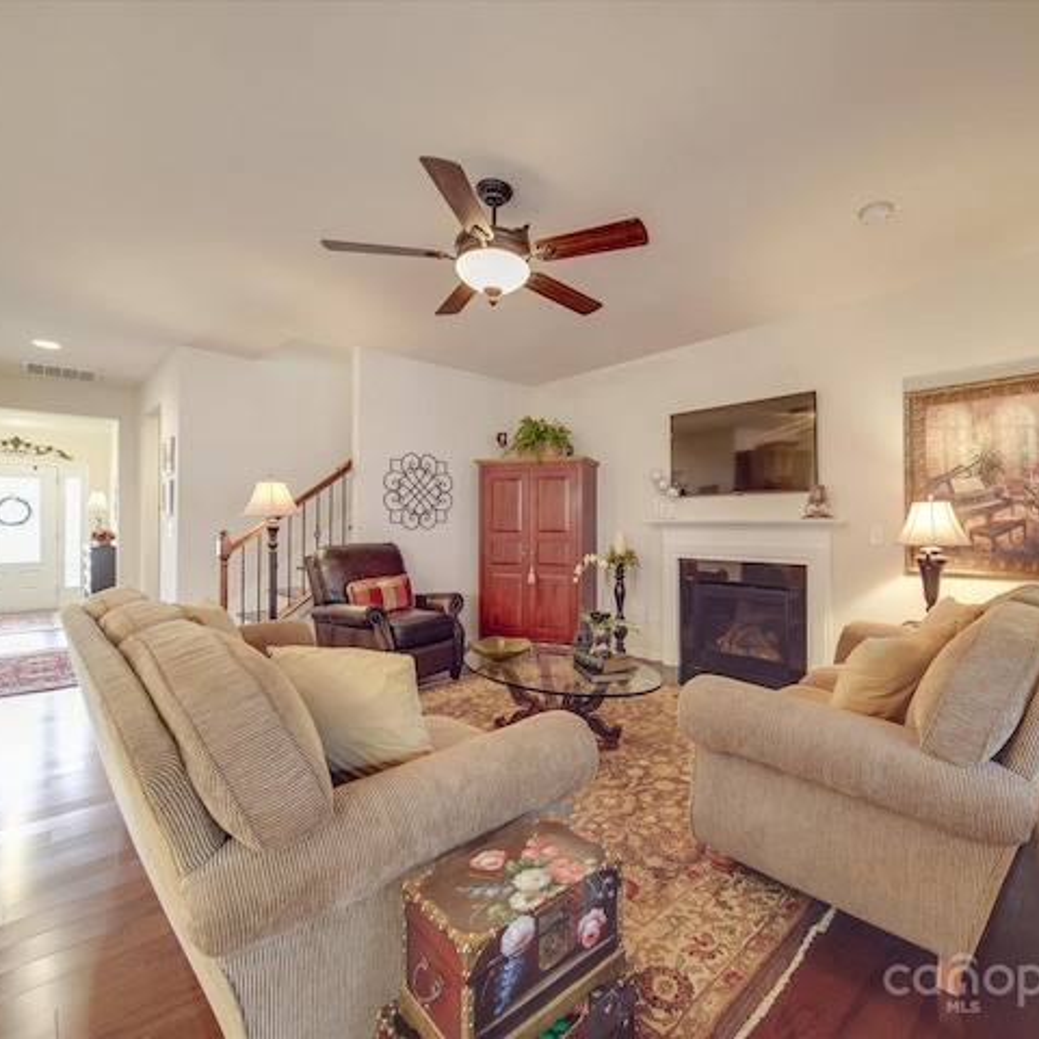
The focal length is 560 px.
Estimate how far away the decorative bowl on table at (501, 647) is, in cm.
314.8
